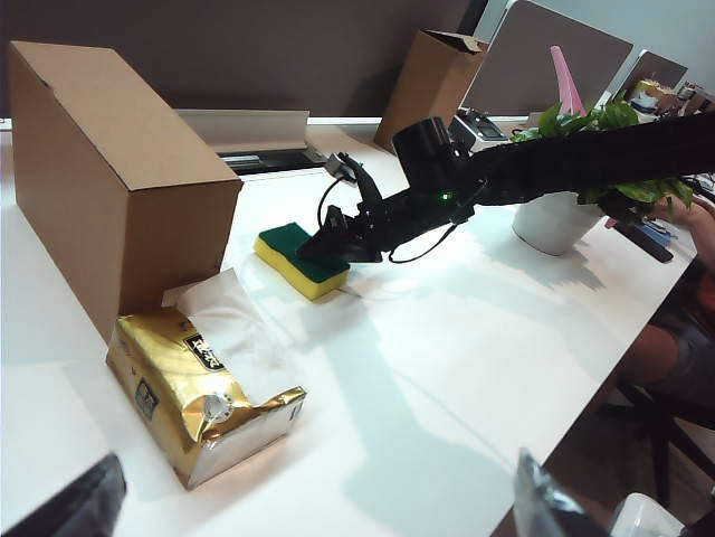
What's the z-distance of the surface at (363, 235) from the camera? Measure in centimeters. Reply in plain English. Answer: The surface at (363, 235) lies at roughly 58 centimeters from the camera.
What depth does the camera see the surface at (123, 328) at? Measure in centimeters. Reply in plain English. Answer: Seen from the camera, the surface at (123, 328) lies at a depth of 40 centimeters.
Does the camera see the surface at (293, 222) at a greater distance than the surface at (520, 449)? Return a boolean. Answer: True
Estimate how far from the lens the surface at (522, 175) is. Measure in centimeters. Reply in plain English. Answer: The surface at (522, 175) appears at a camera distance of 49 centimeters.
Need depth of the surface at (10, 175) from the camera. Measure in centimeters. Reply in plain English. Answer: From the lens, the surface at (10, 175) is about 58 centimeters away.
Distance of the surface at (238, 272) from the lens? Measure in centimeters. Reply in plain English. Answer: The surface at (238, 272) appears at a camera distance of 59 centimeters.
